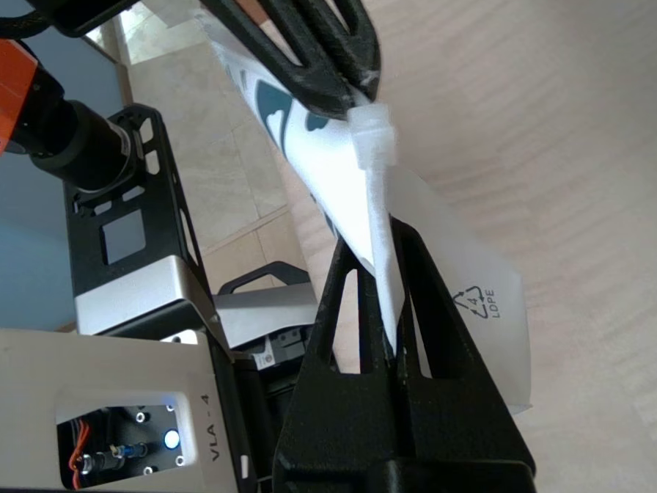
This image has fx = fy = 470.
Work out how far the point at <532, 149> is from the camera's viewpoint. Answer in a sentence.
As far as I can tell, the point at <532, 149> is 236 mm from the camera.
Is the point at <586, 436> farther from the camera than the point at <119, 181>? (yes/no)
No.
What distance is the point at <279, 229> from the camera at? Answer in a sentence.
The z-distance from the camera to the point at <279, 229> is 1286 mm.
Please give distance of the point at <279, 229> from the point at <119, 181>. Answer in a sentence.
The point at <279, 229> and the point at <119, 181> are 729 mm apart.
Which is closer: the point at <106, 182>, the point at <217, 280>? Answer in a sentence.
Looking at the point at <106, 182> and the point at <217, 280>, what sits nearer the lens is the point at <106, 182>.
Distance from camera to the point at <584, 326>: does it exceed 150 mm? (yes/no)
Yes.
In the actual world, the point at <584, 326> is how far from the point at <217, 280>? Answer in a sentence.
distance from the point at <584, 326> to the point at <217, 280> is roughly 1204 mm
